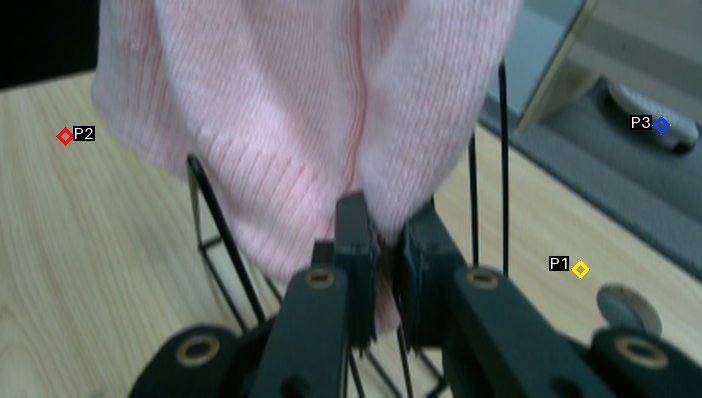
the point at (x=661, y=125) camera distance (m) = 1.384
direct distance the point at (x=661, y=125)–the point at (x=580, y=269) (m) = 1.506
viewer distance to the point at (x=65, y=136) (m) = 0.360
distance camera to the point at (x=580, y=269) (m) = 0.316
